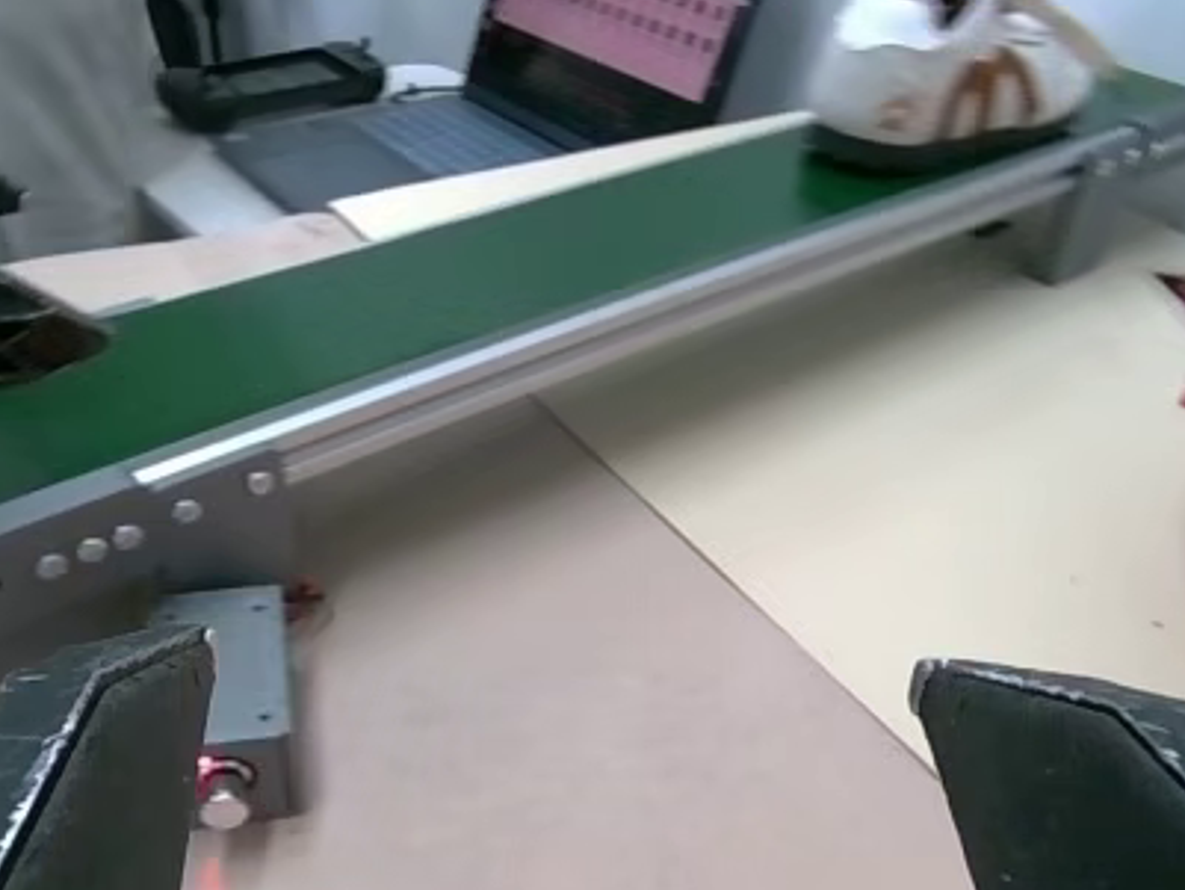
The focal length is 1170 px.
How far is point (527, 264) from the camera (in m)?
0.414
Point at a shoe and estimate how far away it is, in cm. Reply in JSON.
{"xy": [953, 66], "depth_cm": 47.7}
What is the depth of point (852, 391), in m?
0.487
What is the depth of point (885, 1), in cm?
47.9
